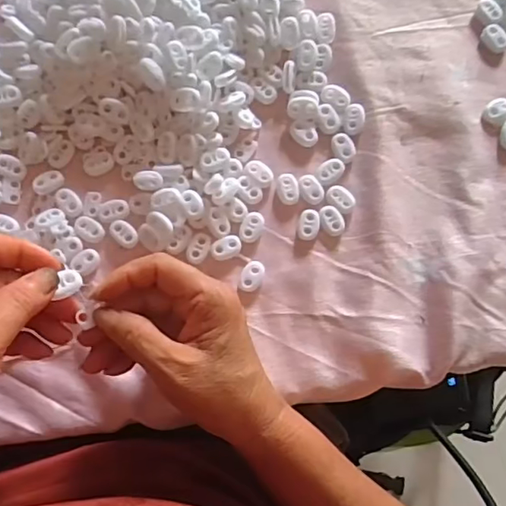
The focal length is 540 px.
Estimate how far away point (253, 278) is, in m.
0.377
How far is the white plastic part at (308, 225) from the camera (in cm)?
38.3
